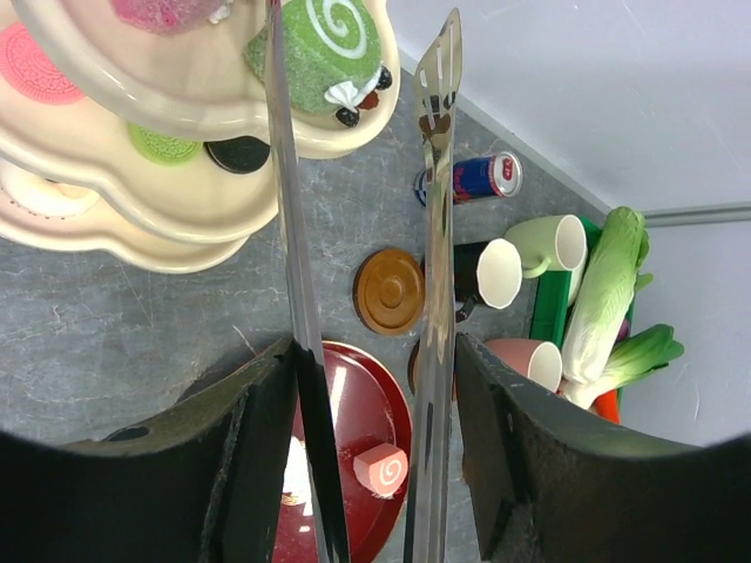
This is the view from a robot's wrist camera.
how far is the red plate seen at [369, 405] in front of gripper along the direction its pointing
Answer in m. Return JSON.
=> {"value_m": 0.17}
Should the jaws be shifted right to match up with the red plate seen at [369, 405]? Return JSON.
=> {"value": false}
